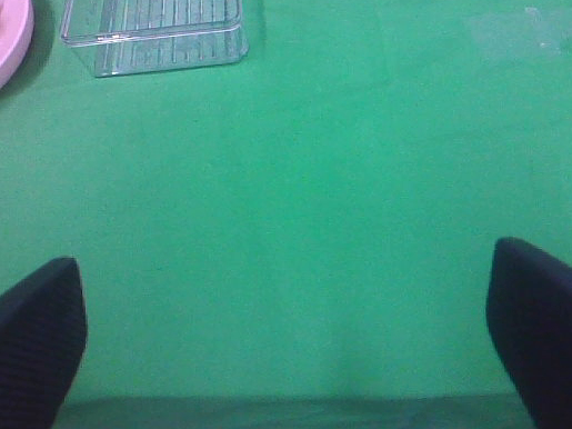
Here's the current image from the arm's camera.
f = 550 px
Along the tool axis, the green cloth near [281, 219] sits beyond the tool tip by 21.6 centimetres.
